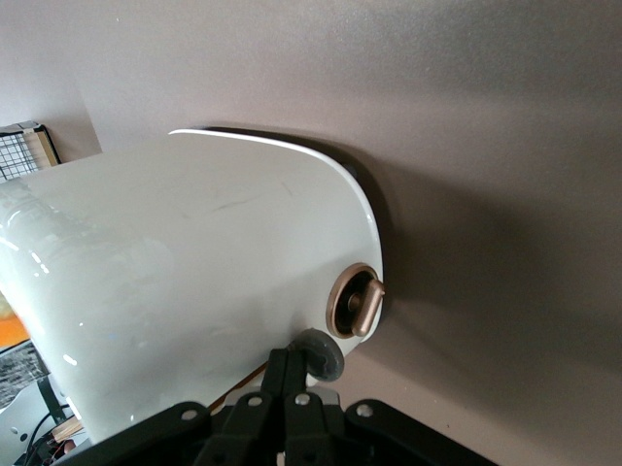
depth to the copper-coloured knob at column 357, row 302 ... 189 mm
the round grey toaster button at column 321, row 356 to the copper-coloured knob at column 357, row 302 dist ... 44 mm
the round grey toaster button at column 321, row 356 depth from viewpoint ... 153 mm
the spot at pixel column 588, row 73 depth (from camera) ... 126 mm
lens-to-spot at pixel column 196, row 304 distance ... 133 mm
the spot at pixel column 55, row 126 distance to camera ... 619 mm
farther from viewpoint the spot at pixel column 431, row 250 vs the spot at pixel column 462, row 164 ... the spot at pixel column 431, row 250
